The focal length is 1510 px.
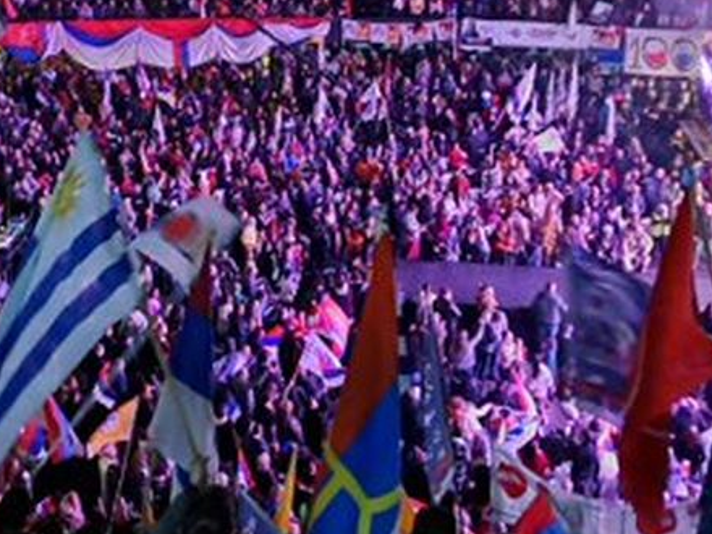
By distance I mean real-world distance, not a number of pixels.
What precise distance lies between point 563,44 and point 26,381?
2202cm

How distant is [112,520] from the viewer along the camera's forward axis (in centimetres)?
798

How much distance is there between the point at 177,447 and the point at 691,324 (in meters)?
2.74

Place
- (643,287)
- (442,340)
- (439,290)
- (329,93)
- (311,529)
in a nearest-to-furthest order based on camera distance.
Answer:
(311,529) → (643,287) → (442,340) → (439,290) → (329,93)

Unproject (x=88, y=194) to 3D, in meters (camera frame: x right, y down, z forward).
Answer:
(-1.24, -0.33, 6.91)

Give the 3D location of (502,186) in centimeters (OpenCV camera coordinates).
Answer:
(204, -114, 2181)

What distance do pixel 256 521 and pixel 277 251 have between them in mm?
11860

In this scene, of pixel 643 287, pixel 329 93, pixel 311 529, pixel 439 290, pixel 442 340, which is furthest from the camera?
pixel 329 93

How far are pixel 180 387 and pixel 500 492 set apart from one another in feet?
9.69

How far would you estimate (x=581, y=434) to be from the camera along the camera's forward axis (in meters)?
14.5

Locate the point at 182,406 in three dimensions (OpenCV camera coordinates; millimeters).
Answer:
(-857, 692, 7452)

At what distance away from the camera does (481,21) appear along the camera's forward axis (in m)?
28.0

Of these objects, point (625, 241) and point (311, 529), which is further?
point (625, 241)

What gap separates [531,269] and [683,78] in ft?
27.3

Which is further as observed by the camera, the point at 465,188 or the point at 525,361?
the point at 465,188

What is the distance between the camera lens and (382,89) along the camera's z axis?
24.5m

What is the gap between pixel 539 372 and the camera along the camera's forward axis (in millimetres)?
16699

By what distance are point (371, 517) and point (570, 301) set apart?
3.24 m

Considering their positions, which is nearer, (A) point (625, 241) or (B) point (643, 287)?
(B) point (643, 287)

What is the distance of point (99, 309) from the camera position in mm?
6865

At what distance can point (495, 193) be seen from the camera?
849 inches

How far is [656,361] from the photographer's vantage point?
26.9ft

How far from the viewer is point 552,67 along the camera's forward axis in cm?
2696
